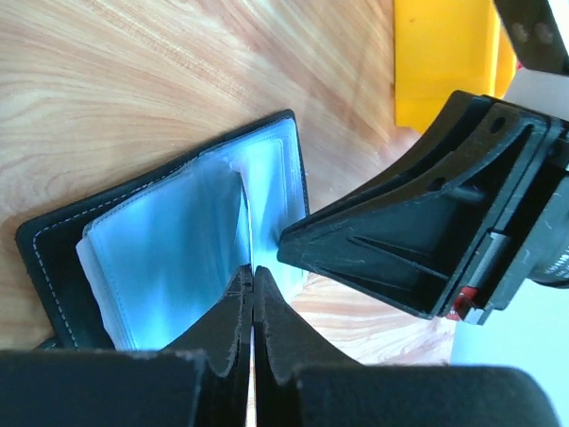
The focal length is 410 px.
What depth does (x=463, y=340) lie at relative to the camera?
750 millimetres

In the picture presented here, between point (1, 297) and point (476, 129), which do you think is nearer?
point (1, 297)

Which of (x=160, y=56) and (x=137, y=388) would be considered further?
(x=160, y=56)

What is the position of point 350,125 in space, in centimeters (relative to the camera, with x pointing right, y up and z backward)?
(4.7, 6.4, -30.3)

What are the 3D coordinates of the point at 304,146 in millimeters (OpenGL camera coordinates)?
(12, 41, -252)

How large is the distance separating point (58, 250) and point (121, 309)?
0.108 ft

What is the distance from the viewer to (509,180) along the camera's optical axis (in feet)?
0.553

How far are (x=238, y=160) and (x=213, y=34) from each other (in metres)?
0.057

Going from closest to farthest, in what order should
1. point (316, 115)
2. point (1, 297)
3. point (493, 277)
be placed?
point (1, 297), point (493, 277), point (316, 115)

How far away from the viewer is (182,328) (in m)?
0.168

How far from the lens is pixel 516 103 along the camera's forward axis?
199mm

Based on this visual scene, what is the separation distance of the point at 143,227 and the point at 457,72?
0.281 metres

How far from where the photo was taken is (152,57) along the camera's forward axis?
0.154m

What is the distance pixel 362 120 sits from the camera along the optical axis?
318 millimetres

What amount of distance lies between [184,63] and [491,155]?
0.423 feet

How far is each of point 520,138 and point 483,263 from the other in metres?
0.055

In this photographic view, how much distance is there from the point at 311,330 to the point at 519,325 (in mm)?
754

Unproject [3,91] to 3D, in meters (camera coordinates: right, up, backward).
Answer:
(-0.082, 0.036, -0.112)

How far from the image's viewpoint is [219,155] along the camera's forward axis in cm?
18.4

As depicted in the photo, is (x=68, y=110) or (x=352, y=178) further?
(x=352, y=178)

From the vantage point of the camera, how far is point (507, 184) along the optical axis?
16.9cm

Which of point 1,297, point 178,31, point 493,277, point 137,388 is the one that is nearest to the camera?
point 137,388

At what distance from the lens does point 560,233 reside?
182 mm
